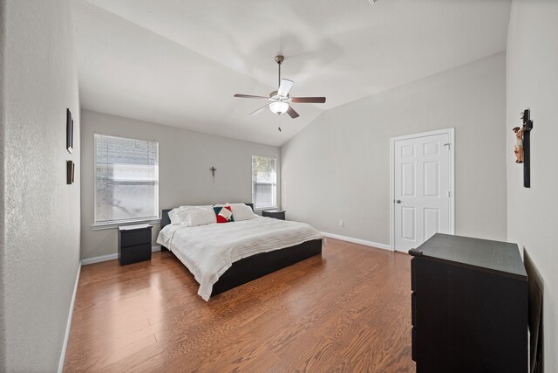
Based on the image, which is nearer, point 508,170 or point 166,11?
point 166,11

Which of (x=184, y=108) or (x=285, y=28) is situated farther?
(x=184, y=108)

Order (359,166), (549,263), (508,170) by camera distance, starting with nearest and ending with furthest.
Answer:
(549,263)
(508,170)
(359,166)

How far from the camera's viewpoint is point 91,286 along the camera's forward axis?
2.67m

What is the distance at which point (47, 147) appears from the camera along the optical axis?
1.07 m

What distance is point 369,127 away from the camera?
4363mm

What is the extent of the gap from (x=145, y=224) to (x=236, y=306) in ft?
7.97

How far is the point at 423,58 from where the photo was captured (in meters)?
3.08

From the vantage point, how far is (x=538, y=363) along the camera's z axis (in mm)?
1112

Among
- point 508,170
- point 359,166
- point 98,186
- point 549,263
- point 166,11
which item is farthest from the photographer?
point 359,166

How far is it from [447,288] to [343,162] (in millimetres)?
3751

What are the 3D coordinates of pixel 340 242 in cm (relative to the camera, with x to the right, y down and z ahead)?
(130, 118, 467)

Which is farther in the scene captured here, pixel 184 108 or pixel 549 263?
pixel 184 108

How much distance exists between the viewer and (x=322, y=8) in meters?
2.21

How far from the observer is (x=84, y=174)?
3.41m

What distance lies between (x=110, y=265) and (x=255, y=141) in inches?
153

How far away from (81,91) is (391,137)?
194 inches

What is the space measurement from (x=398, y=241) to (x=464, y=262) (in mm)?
3025

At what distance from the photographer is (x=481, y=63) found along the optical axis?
10.2 feet

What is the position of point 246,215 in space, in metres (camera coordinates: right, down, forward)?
(-0.69, 0.61, 4.67)

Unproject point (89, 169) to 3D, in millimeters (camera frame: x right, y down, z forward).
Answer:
(-2981, -274, 3469)

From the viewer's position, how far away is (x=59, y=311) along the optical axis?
141cm

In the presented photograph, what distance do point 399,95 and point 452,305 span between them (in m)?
3.71
